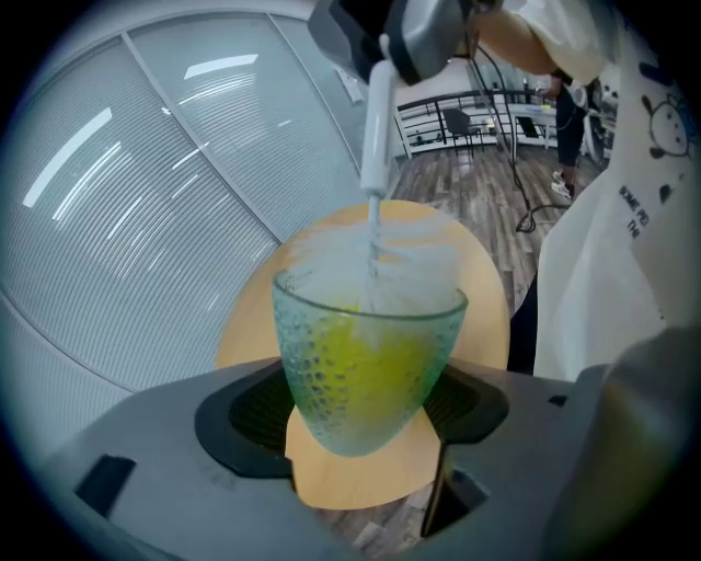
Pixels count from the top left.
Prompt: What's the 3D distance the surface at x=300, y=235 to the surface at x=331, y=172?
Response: 706 mm

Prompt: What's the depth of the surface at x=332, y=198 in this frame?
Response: 1171 mm

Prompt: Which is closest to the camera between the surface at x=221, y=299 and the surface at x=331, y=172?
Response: the surface at x=221, y=299

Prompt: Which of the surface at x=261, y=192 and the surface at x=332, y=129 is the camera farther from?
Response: the surface at x=332, y=129

